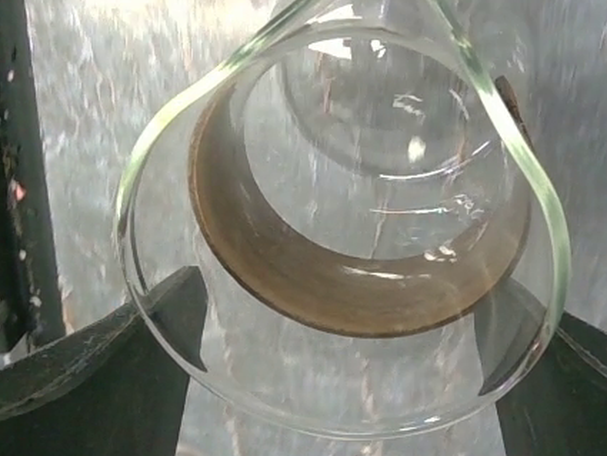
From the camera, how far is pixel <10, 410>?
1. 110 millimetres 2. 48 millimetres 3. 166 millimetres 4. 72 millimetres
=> 4
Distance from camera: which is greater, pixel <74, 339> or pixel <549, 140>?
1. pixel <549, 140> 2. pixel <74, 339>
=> 1
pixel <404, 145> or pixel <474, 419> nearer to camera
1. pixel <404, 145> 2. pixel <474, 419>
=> 1
